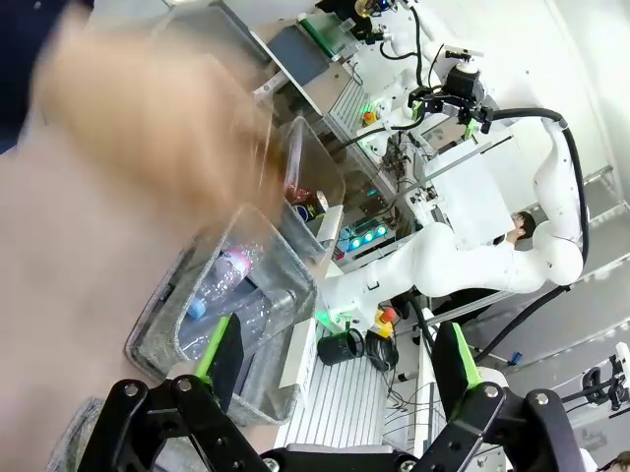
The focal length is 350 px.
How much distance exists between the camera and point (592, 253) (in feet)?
7.976

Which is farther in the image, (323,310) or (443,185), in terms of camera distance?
(443,185)

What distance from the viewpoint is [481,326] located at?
2834 mm

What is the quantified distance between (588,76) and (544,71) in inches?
16.80

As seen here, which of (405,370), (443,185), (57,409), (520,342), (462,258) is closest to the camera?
(57,409)

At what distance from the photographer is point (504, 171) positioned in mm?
3119

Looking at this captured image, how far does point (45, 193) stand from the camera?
1.190ft

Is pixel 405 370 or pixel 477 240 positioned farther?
pixel 477 240

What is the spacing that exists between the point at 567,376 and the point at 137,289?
8.665 ft

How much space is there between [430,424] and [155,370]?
2.647 ft

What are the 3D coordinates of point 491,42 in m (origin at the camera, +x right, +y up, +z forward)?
(1.451, 1.817, 2.427)

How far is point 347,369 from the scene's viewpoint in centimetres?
94.8

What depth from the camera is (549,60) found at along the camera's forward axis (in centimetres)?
232.3

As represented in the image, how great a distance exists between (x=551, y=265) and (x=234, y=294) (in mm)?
662

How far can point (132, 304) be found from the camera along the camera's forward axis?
0.413 meters

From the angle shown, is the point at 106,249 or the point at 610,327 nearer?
the point at 106,249

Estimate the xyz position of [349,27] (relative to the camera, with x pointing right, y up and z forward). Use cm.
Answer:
(15.4, 126.7, 169.6)

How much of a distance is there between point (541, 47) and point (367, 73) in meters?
1.632

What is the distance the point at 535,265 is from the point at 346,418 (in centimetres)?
60.0

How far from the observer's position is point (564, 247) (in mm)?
646

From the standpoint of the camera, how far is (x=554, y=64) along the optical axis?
7.631 feet

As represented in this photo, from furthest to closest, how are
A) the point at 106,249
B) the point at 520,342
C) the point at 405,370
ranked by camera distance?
the point at 520,342 → the point at 405,370 → the point at 106,249

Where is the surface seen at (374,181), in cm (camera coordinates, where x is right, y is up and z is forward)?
(25.2, 35.4, 167.9)
